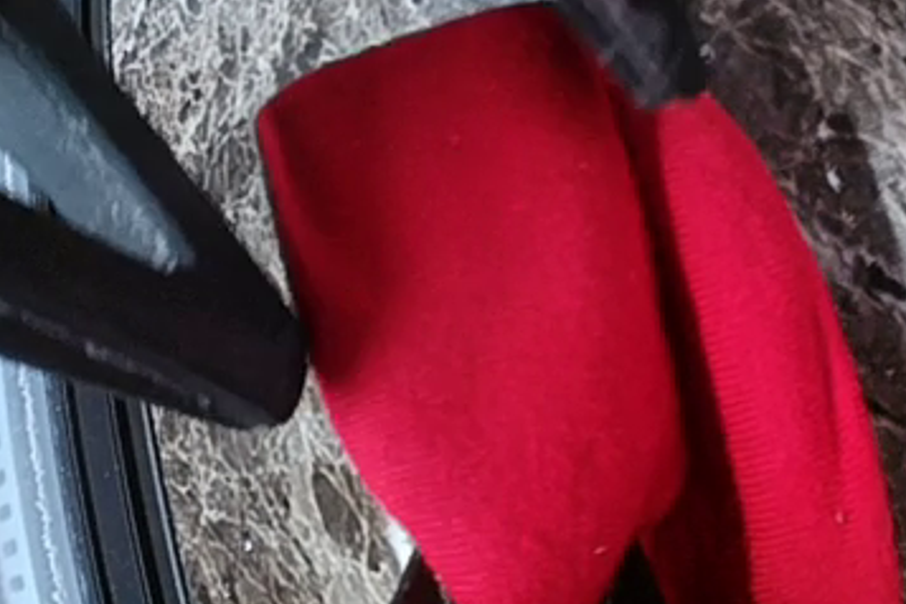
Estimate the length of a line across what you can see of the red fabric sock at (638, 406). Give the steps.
Real size: about 4.2 cm
Edge pixels: (375, 494), (841, 340)
Size in the image = sqrt((841 - 375)^2 + (494 - 340)^2) = 491 px
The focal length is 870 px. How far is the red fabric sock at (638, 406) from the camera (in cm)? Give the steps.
Depth = focal length * real size / size in the image = 870 * 4.2 / 491 = 7.4 cm
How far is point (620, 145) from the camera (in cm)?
7.5
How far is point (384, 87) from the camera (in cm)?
7.3
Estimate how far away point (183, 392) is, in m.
0.065
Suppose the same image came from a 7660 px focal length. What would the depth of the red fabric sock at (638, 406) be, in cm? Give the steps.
Depth = focal length * real size / size in the image = 7660 * 4.2 / 491 = 65.5 cm
